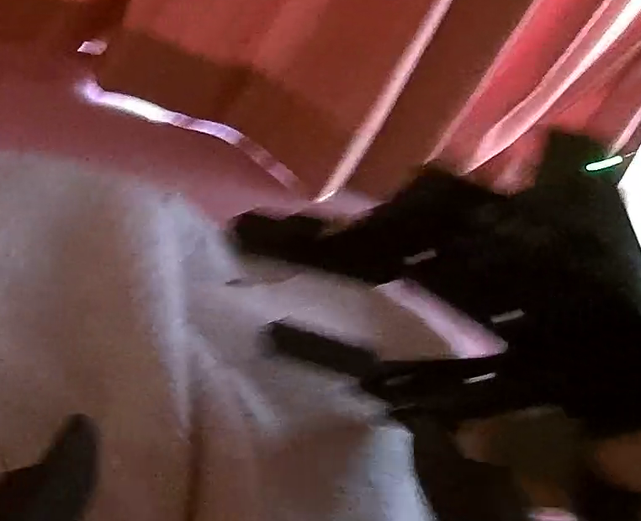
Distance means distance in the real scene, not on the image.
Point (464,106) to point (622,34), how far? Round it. about 0.44 meters
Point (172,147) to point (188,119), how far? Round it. about 0.07 meters
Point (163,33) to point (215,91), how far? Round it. about 0.09 meters
